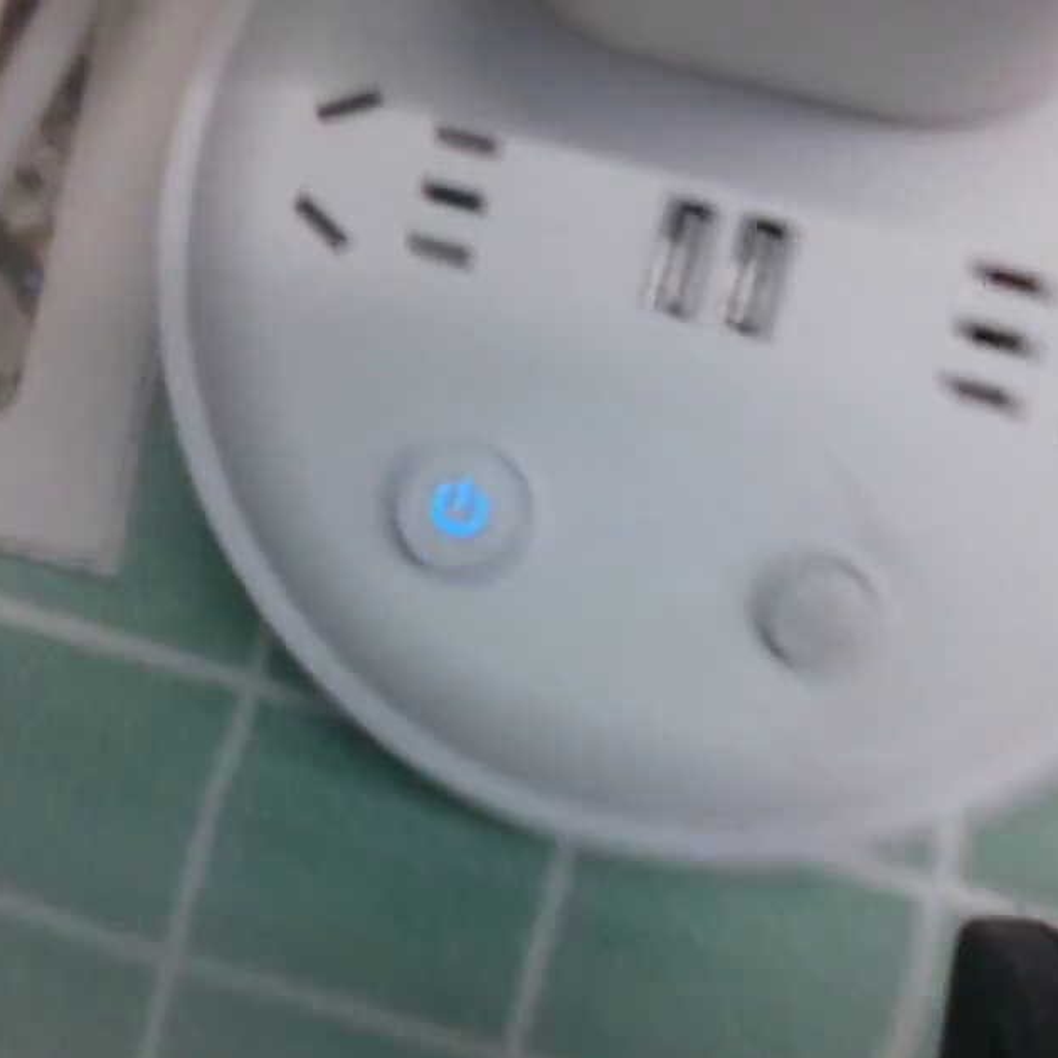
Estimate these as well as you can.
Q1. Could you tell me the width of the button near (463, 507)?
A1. 15 mm

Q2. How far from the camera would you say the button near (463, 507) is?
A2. 175 mm

